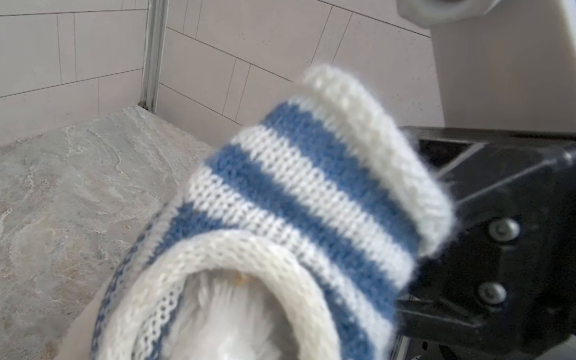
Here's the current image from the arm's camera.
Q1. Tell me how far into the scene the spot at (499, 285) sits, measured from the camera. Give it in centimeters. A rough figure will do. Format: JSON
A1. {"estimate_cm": 14}

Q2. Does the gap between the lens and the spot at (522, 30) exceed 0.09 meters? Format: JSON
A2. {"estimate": true}

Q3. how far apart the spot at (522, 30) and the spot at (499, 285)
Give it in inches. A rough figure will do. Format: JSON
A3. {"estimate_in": 3}

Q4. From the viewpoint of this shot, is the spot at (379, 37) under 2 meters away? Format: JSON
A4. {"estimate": true}

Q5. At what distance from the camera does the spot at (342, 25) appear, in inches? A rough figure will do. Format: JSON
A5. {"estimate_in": 28}

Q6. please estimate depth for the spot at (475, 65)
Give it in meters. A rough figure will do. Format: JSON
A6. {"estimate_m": 0.16}

